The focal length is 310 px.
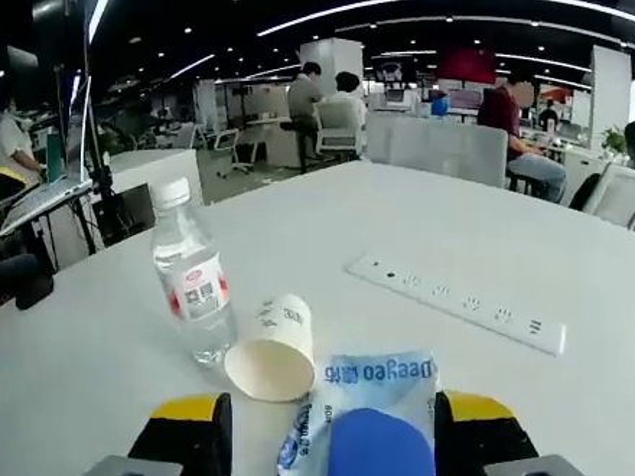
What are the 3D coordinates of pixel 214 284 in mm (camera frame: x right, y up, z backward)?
(-86, -38, -242)

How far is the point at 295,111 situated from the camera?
329.6 centimetres

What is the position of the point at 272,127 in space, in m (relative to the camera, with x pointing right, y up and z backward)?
(-0.677, 1.641, -4.293)

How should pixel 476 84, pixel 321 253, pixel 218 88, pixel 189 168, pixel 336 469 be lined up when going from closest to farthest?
pixel 336 469 → pixel 321 253 → pixel 189 168 → pixel 476 84 → pixel 218 88

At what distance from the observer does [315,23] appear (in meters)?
4.467

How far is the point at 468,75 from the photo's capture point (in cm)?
256.0

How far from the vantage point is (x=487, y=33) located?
12.431 feet

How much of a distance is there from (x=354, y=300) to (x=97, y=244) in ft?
5.807

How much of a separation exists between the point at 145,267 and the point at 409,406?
45.8cm

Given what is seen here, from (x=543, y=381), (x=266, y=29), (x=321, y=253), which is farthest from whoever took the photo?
(x=266, y=29)

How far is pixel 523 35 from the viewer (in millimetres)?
3403

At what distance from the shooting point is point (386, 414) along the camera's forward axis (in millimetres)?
197

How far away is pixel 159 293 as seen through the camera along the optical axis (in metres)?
0.393

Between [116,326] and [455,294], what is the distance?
441mm

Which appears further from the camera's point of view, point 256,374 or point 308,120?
point 308,120

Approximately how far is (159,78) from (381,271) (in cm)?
632.3

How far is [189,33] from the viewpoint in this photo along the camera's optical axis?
4.014 metres

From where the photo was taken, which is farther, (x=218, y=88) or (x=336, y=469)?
(x=218, y=88)

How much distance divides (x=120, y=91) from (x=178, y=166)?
4.358 meters

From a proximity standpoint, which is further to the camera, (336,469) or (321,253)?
(321,253)

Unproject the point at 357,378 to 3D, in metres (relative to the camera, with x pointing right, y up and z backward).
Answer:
(0.032, -0.116, -0.233)

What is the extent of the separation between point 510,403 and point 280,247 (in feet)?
1.301

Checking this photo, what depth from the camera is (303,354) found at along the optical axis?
8.43 inches
